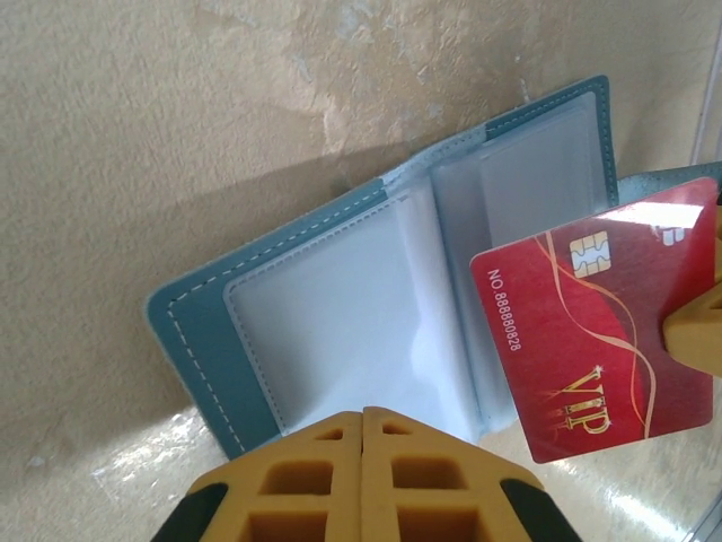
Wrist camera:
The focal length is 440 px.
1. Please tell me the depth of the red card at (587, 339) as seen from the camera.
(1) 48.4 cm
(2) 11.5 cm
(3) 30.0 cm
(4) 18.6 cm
(2)
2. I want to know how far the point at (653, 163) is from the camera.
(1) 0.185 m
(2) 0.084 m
(1)
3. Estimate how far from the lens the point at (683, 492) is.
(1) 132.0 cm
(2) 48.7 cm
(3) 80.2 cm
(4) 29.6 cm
(4)
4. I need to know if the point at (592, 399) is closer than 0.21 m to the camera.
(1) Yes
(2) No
(1)
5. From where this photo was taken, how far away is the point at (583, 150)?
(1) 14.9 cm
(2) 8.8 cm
(1)
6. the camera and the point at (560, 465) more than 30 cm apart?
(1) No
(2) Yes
(1)
